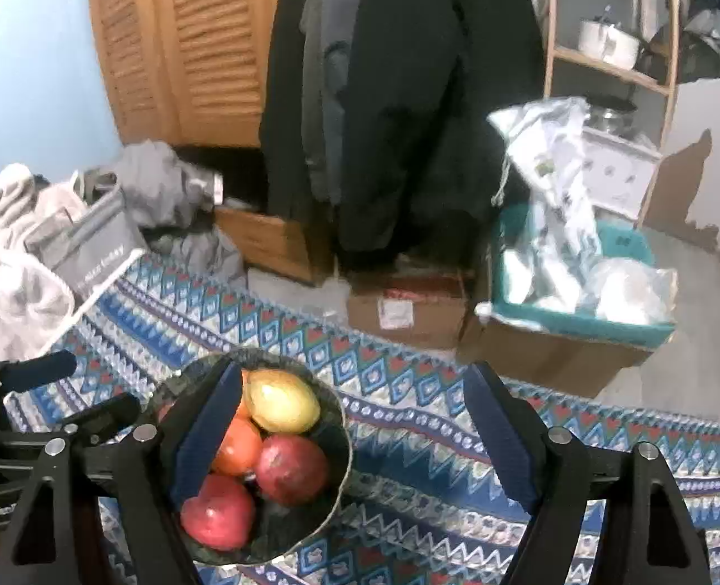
Query: Please tell me the depth of pixel (418, 504) as seen from the camera. Roughly is fine.
Result: about 0.27m
Query: Out of pixel (390, 129) and pixel (486, 274), which one is the farther away?
Result: pixel (486, 274)
Query: So which is further, pixel (481, 399) or pixel (468, 236)?
Result: pixel (468, 236)
Query: From this vantage point, how far off is pixel (570, 101)? Roughly is fine.
Result: about 0.42m
Query: Report the depth value at pixel (255, 408). Roughly is fine.
Result: about 0.29m
Query: How far is pixel (486, 274) located from pixel (390, 129)? Roughly is fine.
Result: about 0.30m
Query: How far apart, point to point, are pixel (418, 504) and pixel (255, 408)? Roughly is fine.
Result: about 0.18m
Query: Next, the distance between pixel (481, 399) and pixel (468, 236). Roughly is fine.
Result: about 0.59m
